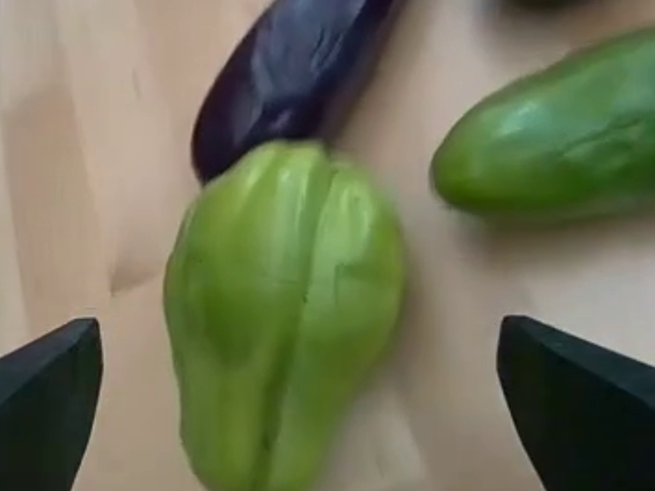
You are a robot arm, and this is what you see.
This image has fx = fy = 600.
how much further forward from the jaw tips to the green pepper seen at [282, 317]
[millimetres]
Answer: 43 mm.
